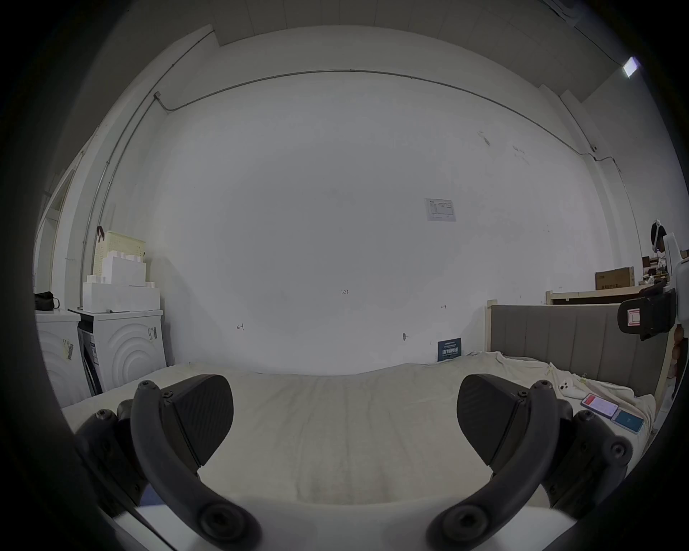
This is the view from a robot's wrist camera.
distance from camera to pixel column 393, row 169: 49.1 in.
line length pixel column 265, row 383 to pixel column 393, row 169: 59.5 in.
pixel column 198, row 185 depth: 46.5 in.
